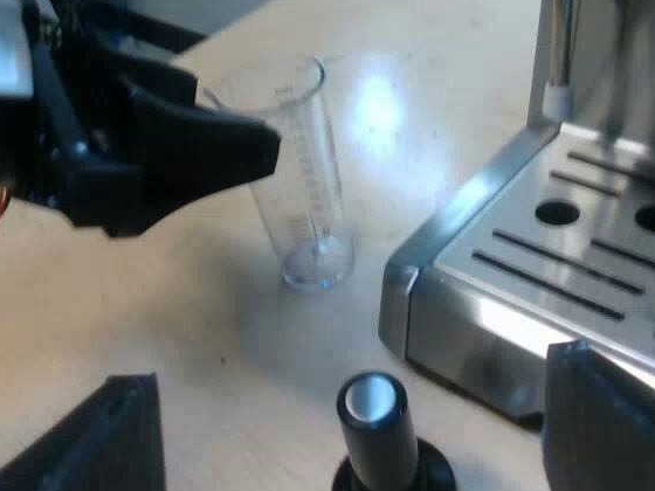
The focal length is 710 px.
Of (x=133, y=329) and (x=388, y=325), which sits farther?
(x=133, y=329)

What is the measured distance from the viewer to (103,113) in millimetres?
268

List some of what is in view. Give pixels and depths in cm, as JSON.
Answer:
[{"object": "black-knob tamper", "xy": [380, 448], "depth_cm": 24.4}]

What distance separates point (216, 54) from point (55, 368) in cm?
32.7

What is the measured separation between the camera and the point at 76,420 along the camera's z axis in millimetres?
92

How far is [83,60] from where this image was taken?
31.2cm

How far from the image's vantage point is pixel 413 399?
32.2 centimetres

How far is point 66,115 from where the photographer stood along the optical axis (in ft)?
0.77

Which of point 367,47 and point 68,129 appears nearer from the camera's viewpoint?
point 68,129

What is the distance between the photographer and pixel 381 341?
32.9cm

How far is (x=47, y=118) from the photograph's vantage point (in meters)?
0.24

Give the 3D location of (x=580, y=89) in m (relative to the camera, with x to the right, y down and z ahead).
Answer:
(0.117, -0.072, 0.331)

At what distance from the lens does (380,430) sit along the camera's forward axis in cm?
23.8

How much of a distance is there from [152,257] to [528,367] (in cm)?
24.2

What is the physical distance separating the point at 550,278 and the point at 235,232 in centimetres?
20.8

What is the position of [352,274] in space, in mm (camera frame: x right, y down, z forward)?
(14, 16, 388)

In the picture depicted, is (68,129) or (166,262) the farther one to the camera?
(166,262)

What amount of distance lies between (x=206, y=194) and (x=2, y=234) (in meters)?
0.25
